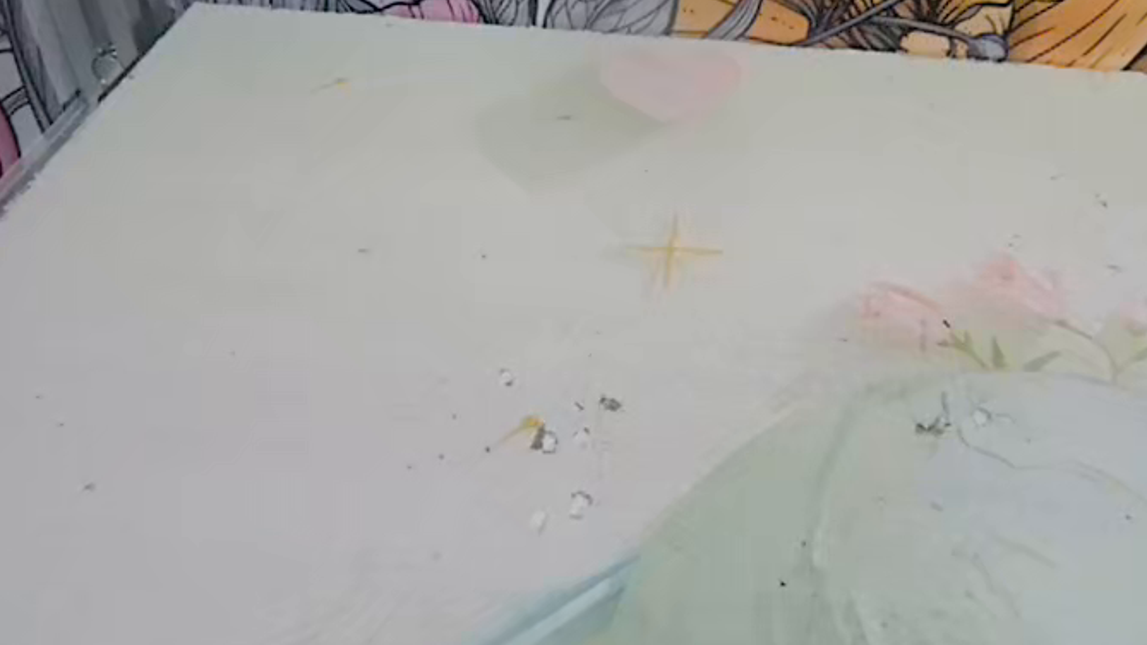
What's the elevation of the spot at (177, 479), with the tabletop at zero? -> 0.0 cm
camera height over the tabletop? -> 21.2 cm
